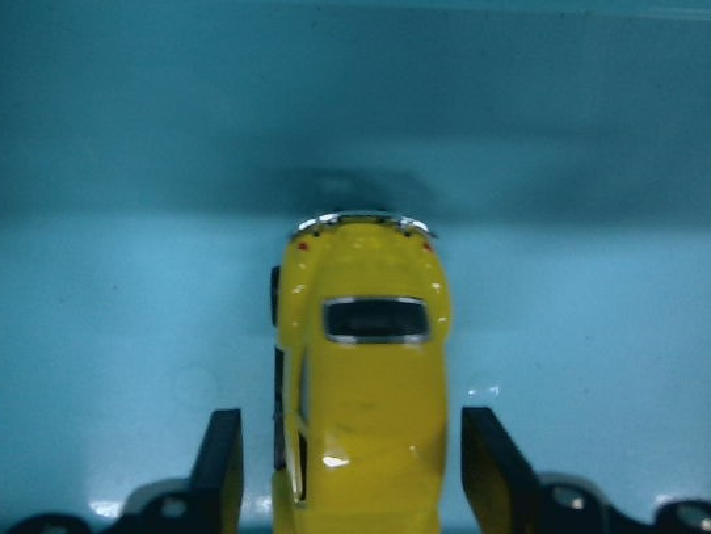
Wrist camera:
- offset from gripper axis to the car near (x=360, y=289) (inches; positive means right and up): [+0.0, +1.7]
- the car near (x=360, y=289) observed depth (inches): 5.8
